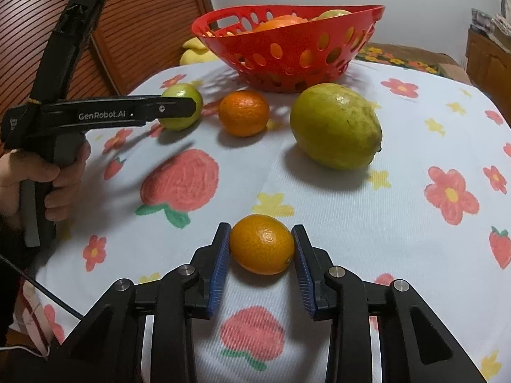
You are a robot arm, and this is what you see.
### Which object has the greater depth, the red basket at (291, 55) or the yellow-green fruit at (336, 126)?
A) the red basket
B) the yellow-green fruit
A)

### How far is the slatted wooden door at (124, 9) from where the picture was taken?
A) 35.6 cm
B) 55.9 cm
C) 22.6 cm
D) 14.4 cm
B)

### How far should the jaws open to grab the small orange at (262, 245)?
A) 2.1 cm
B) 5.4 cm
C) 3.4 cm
C)

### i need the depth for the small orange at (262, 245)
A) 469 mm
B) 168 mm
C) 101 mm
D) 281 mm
C)

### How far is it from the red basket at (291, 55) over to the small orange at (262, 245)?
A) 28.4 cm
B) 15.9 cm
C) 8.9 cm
B)

